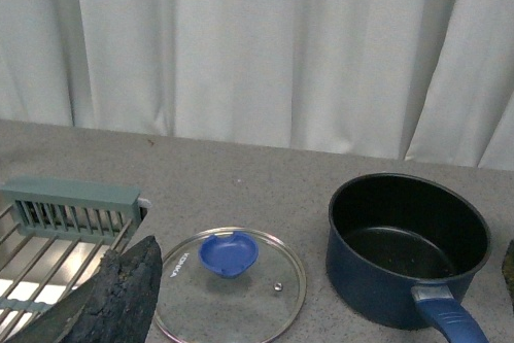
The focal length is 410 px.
Is the blue lid knob at (231, 254)'s width under 10 centimeters? True or false?
Answer: true
Between the pot at (409, 242) and the blue lid knob at (231, 254), what's the distance?
Answer: 23 centimeters
